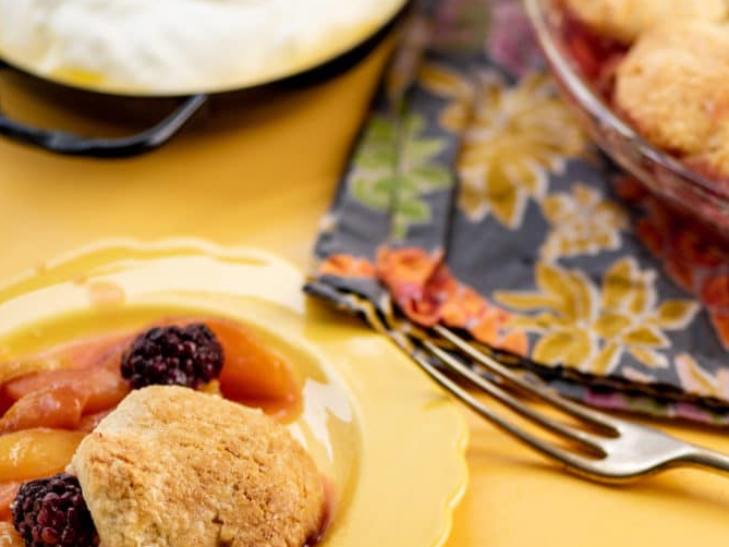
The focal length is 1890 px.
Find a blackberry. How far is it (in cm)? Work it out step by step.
Location: (173, 357)
Edges: (121, 365), (223, 351)
Span in the image = sqrt((223 - 121)^2 + (365 - 351)^2) = 103 px
Actual span: about 2.4 cm
Distance from the camera = focal length * actual span / span in the image = 1890 * 2.4 / 103 = 44.0 cm
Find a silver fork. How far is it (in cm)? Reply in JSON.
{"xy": [665, 449], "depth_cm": 45.4}
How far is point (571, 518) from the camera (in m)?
0.45
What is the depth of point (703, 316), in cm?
50.0
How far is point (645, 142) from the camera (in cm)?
48.8
